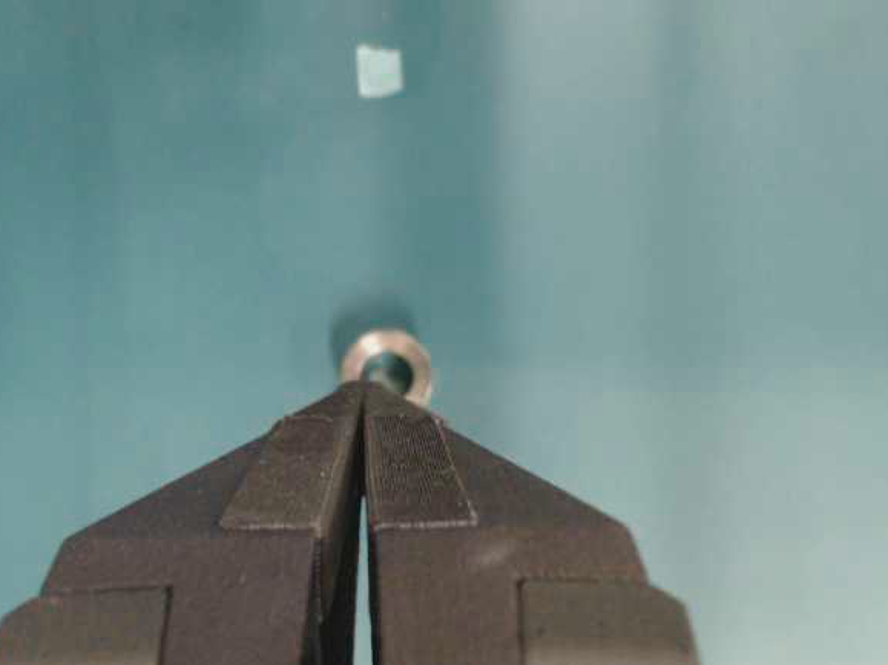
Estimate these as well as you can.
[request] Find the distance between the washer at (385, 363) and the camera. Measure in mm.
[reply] It's about 266 millimetres away.
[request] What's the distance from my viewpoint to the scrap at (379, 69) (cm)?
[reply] I'd say 25.9 centimetres.
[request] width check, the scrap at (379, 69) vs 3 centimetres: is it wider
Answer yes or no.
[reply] no
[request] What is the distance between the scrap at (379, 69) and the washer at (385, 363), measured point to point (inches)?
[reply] Roughly 3.1 inches.
